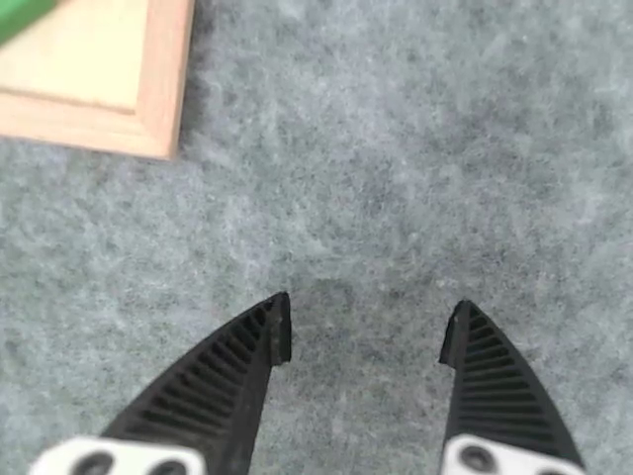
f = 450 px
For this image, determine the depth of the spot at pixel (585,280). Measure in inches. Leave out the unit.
5.8

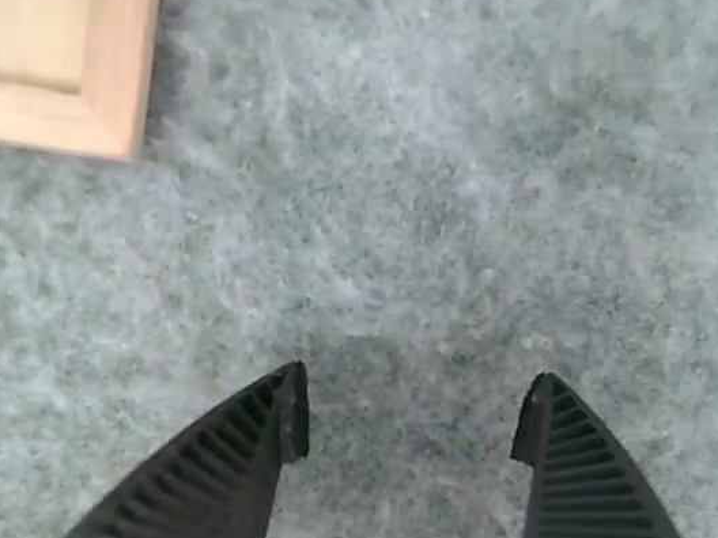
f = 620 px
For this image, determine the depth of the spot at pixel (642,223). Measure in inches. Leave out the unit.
5.4

